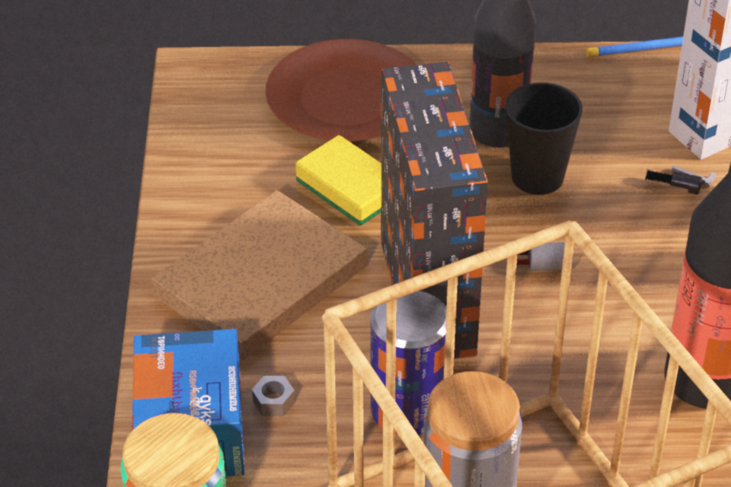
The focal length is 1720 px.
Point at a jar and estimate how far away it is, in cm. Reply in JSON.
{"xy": [474, 431], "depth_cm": 130.3}
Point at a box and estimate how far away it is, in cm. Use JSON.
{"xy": [193, 384], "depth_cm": 143.8}
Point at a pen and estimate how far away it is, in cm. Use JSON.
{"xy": [633, 46], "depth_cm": 186.0}
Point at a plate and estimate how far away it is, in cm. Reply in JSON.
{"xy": [333, 88], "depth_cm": 181.8}
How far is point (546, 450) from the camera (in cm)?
147.5
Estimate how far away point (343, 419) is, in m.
1.500
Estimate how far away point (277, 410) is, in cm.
149.7
